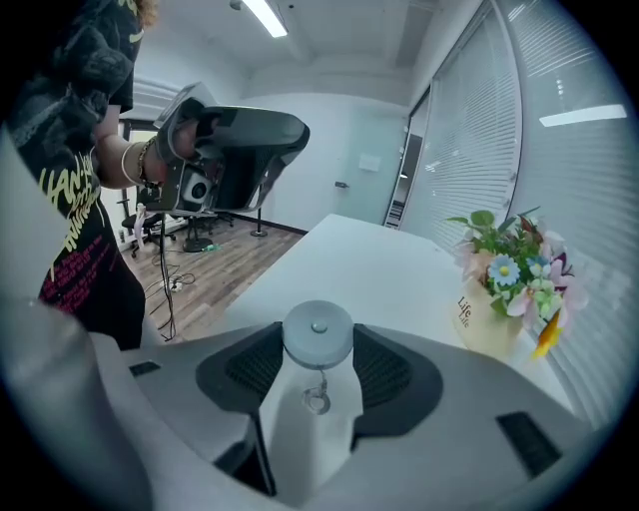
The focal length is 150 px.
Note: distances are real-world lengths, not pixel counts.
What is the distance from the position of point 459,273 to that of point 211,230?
292.6 centimetres

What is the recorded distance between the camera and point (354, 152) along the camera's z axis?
6.330 ft

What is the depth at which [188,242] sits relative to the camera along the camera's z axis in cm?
164.7

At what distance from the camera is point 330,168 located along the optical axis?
6.865ft

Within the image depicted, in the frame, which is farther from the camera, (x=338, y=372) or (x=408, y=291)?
(x=408, y=291)

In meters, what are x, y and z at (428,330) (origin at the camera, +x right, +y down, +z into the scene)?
(0.149, 0.109, 0.166)

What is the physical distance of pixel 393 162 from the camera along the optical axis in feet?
6.04

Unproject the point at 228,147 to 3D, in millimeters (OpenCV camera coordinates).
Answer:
(-86, -98, 110)

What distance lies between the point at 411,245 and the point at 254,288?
0.57 metres

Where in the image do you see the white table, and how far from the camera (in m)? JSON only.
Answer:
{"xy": [358, 260], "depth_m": 0.339}

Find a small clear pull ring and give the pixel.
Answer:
[316, 401]

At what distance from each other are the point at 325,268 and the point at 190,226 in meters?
2.61

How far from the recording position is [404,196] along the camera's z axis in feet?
6.54

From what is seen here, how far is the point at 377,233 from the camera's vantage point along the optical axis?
0.60m

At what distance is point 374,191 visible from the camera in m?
2.05

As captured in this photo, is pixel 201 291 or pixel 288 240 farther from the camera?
pixel 288 240

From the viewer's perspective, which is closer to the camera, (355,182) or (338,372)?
(338,372)

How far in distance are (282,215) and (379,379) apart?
2.69 meters

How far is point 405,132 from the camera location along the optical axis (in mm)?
1641
